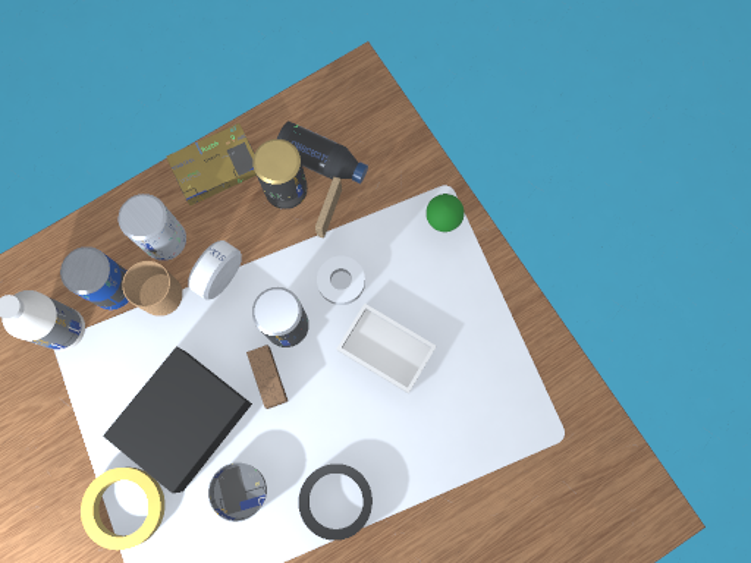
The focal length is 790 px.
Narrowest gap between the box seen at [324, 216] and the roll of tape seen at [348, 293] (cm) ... 4
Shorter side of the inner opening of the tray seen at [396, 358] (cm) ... 7
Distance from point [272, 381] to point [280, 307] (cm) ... 13
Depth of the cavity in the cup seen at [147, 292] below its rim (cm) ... 7
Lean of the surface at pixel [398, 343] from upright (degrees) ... 90
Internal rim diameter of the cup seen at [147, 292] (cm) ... 6
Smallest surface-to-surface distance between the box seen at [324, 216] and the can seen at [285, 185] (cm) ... 4
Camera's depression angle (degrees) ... 78
